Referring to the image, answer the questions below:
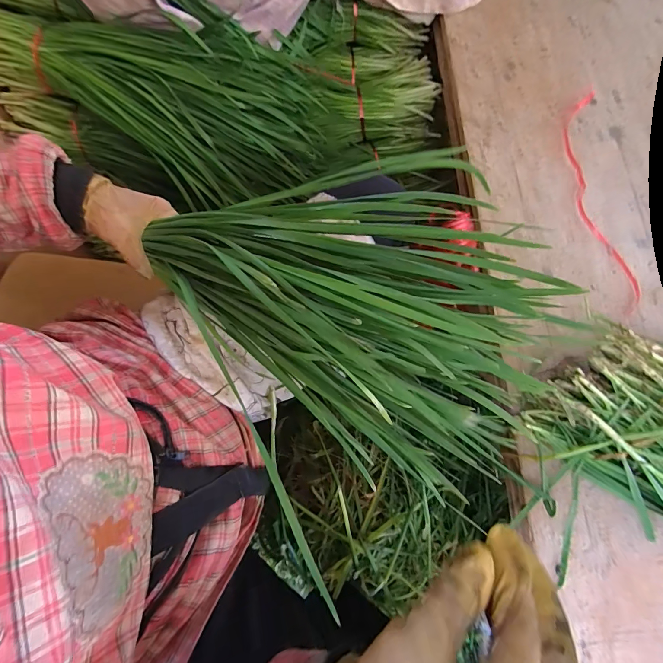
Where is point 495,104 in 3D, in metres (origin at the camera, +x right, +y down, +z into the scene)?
(0.213, -0.295, 0.435)

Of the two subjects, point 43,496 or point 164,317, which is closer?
point 43,496

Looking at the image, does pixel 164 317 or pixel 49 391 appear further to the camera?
pixel 164 317

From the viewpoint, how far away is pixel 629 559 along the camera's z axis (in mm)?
305

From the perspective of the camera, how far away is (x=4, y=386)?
0.194m

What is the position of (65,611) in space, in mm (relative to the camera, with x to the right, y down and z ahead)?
(-137, 144, 172)

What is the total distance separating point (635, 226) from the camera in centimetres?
39.9

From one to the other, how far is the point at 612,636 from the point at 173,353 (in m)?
0.474

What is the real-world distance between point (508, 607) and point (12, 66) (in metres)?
0.777

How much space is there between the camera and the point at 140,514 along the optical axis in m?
0.253

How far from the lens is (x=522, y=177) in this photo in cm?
41.4

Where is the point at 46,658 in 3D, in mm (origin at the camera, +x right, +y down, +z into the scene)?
(-137, 157, 160)

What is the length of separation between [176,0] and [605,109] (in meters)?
0.578

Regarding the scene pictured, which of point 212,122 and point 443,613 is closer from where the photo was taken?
point 443,613

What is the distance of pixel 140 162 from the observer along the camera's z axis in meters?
0.525

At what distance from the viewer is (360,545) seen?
41.5 centimetres

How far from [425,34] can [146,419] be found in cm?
66.3

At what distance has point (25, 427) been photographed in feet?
0.667

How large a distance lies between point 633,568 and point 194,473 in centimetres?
40.7

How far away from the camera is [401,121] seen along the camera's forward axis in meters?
0.529

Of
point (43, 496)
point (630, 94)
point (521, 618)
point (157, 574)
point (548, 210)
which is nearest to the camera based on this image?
point (521, 618)

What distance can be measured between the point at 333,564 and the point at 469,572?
319 millimetres

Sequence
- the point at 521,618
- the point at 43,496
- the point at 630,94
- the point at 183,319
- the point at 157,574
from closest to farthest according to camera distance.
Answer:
the point at 521,618 < the point at 43,496 < the point at 157,574 < the point at 183,319 < the point at 630,94
